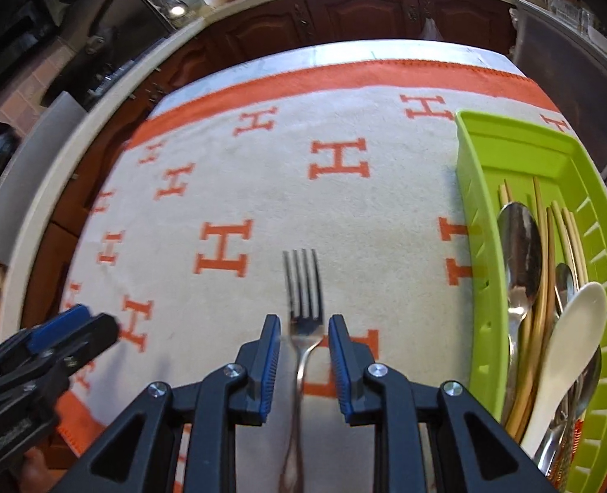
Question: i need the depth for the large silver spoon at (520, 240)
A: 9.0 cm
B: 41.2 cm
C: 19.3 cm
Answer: A

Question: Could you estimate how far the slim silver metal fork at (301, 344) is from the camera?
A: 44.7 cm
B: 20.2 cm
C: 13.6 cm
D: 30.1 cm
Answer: C

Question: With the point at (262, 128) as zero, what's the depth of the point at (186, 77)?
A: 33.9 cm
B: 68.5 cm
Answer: A

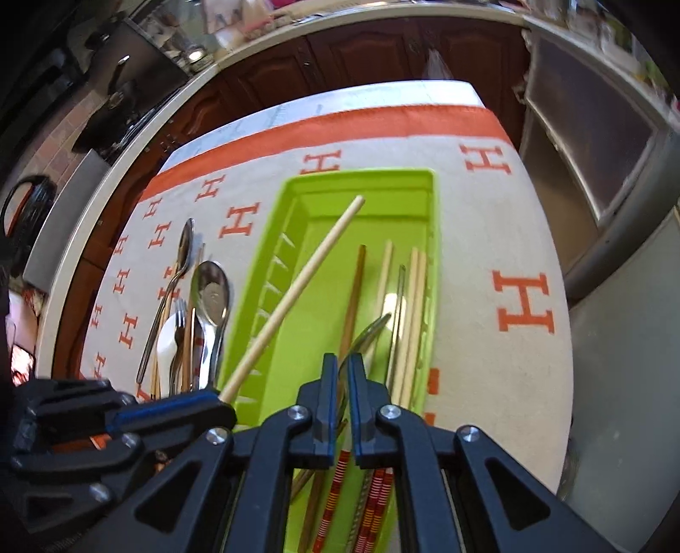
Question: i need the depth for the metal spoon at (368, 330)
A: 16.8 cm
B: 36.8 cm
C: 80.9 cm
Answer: A

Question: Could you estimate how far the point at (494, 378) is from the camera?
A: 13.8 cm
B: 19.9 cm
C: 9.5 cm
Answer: A

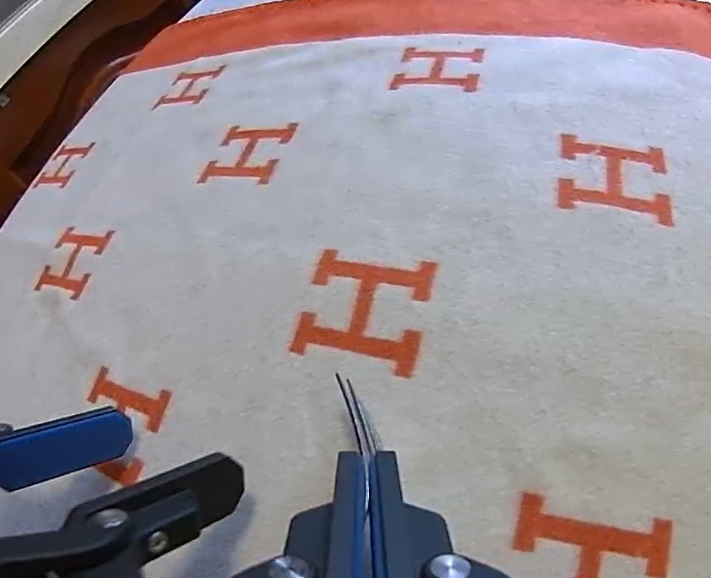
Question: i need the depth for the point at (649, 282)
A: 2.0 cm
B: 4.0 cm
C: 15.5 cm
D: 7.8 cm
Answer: C

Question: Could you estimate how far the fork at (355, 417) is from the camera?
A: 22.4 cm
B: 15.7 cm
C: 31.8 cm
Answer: B

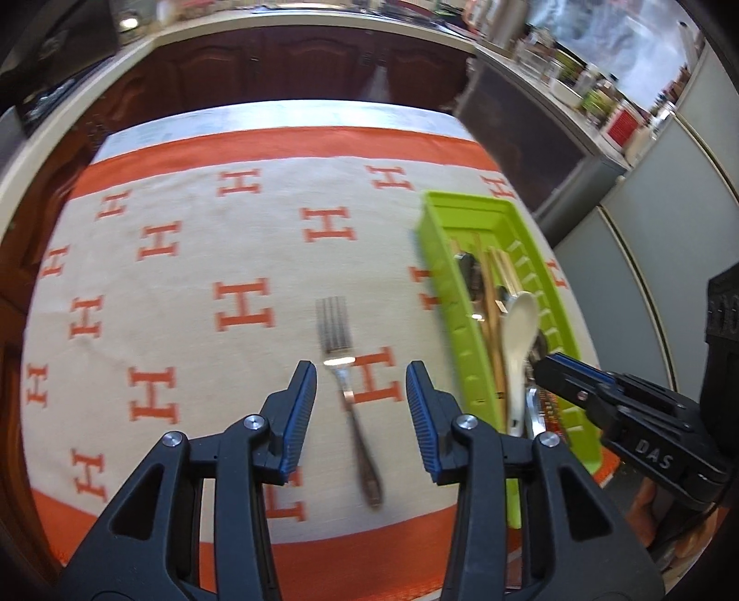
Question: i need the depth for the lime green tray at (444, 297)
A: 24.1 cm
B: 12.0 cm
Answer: A

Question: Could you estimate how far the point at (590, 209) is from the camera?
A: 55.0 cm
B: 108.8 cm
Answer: A

